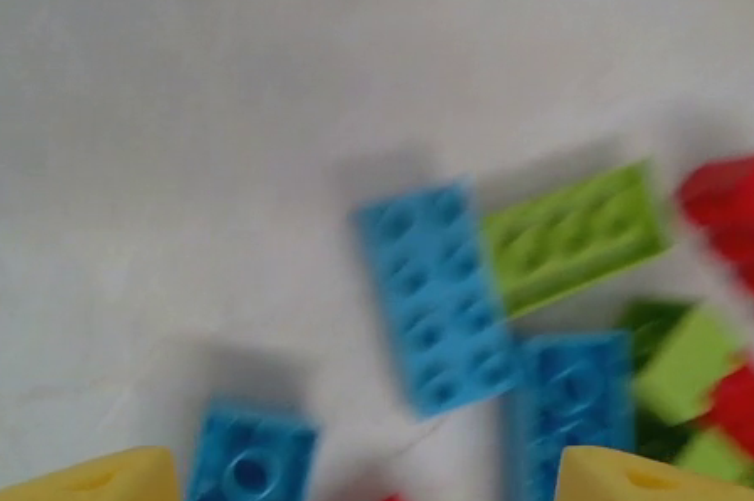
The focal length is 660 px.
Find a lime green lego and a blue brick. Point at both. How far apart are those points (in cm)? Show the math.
Lime green lego: at (579, 234), depth ≈ 20.6 cm
Blue brick: at (441, 306), depth ≈ 18.8 cm
Gap across the image ≈ 5.0 cm
Depth gap = 20.6 - 18.8 = 1.8 cm
Distance = sqrt(gap across the image^2 + depth gap^2) = sqrt(5.0^2 + 1.8^2) = 5.3 cm
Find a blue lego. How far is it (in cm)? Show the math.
Location: (571, 399)
Opposite edges: (505, 449), (631, 443)
Size in the image = sqrt((631 - 505)^2 + (449 - 443)^2) = 126 px
Real size ≈ 3.7 cm
Depth = focal length * real size / size in the image = 660 * 3.7 / 126 = 19.4 cm
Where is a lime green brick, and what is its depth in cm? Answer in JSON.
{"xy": [711, 456], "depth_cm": 19.2}
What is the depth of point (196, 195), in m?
0.194
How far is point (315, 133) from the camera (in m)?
0.203
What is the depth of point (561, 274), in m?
0.206
